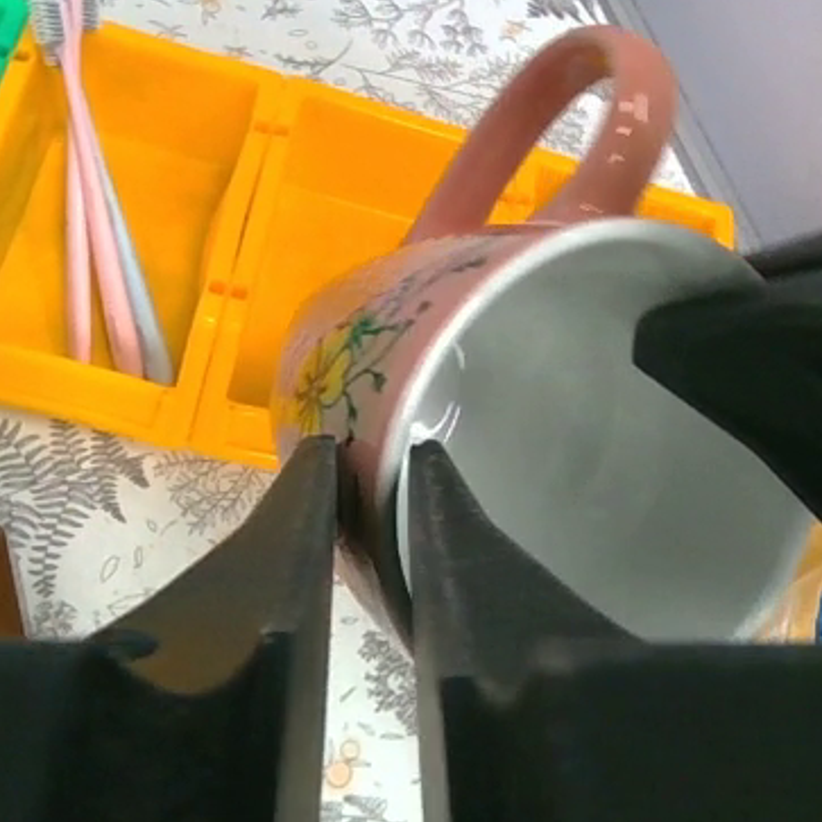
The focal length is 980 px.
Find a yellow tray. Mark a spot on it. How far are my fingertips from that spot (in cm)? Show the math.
Where the fingertips would meet: at (379, 462), depth ≈ 14.9 cm
Yellow tray: at (272, 170), depth ≈ 44.4 cm
Ahead = object depth - fingertip depth = 44.4 - 14.9 = 29.5 cm
Right of the fingertips ≈ -5.3 cm
Down from the fingertips ≈ -9.5 cm
Total distance = sqrt(ahead^2 + right^2 + down^2) = sqrt(29.5^2 + (-5.3)^2 + (-9.5)^2) = 31.4 cm
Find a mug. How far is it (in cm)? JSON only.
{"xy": [585, 463], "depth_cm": 18.6}
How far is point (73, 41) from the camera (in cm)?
43.6
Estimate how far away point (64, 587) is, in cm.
42.1
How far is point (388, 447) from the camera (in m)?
0.132
